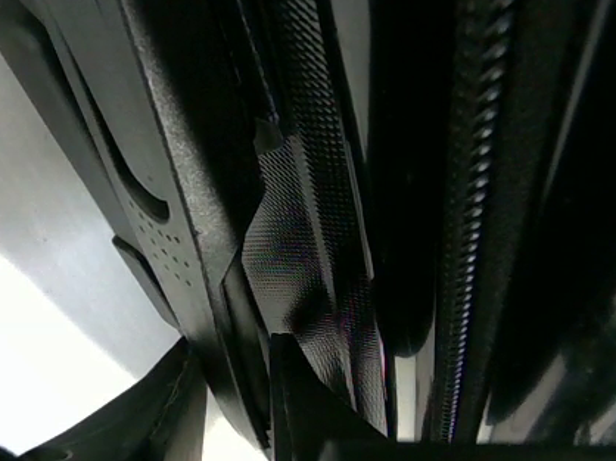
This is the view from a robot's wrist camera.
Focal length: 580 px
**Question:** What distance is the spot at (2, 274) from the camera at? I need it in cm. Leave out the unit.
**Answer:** 14.5

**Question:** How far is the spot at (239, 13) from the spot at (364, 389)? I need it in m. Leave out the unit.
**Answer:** 0.092

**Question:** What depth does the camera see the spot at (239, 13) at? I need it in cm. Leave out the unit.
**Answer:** 9.0

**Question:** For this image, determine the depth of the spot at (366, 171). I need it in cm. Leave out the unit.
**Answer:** 10.5

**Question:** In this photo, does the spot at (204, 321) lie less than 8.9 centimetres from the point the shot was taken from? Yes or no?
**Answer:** No

